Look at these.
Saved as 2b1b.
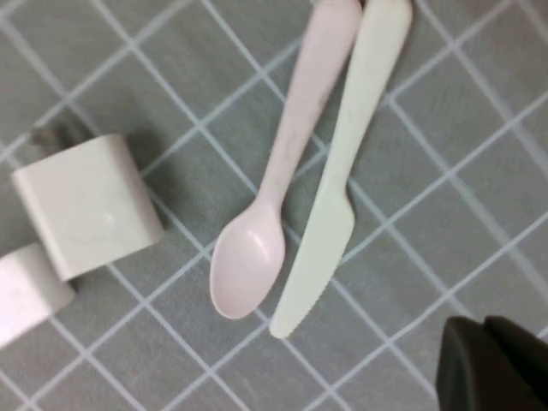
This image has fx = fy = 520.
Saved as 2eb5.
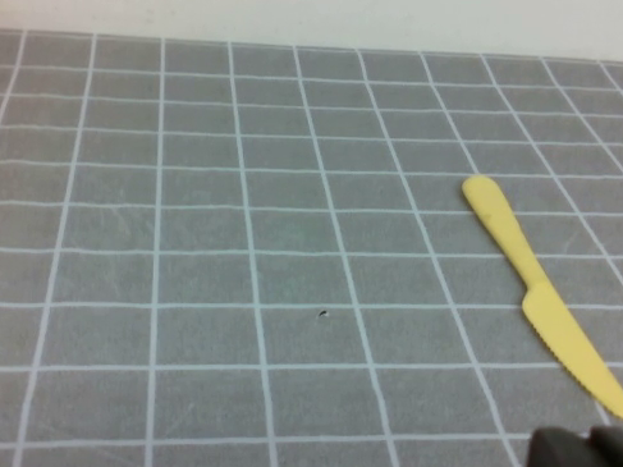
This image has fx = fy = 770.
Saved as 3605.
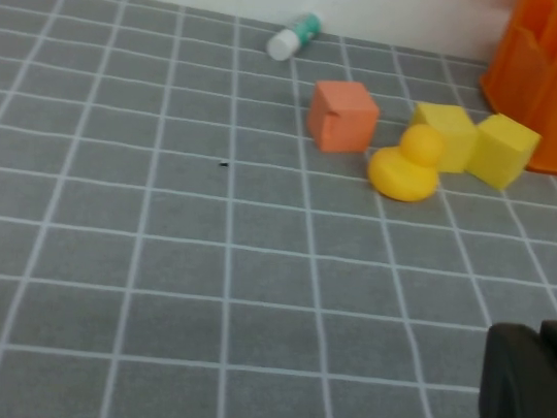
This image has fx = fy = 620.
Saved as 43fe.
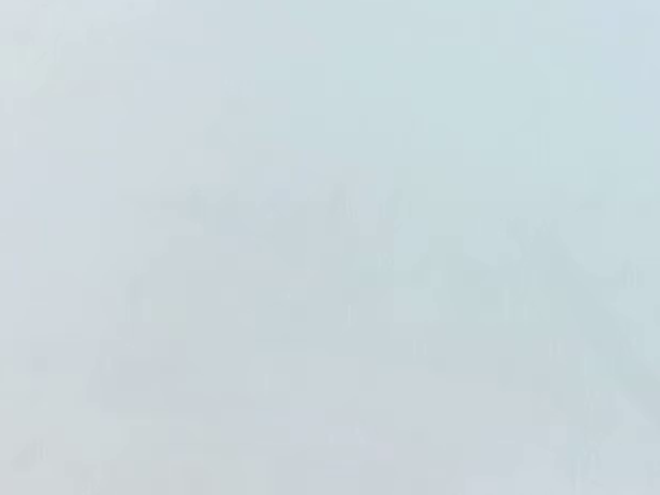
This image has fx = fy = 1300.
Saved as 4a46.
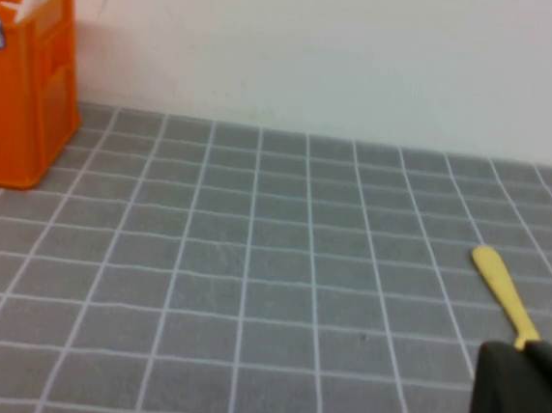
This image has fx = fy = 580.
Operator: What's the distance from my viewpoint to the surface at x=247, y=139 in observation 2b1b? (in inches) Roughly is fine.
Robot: 10 inches
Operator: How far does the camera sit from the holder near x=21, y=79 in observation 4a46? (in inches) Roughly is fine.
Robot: 17 inches
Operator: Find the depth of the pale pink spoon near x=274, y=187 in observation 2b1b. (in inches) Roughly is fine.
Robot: 10 inches
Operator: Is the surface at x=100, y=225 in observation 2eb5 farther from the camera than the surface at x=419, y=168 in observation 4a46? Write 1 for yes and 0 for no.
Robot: 0
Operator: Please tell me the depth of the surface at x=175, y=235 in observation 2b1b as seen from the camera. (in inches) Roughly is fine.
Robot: 10 inches
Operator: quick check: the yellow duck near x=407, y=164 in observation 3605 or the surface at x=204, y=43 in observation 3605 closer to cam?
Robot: the yellow duck near x=407, y=164 in observation 3605
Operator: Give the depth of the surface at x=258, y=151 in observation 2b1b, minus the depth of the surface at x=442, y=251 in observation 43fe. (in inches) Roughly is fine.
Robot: -7 inches
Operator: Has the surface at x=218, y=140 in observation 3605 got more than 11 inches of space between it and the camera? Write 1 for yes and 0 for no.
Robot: 1
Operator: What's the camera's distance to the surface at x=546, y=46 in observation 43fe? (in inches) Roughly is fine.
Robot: 17 inches
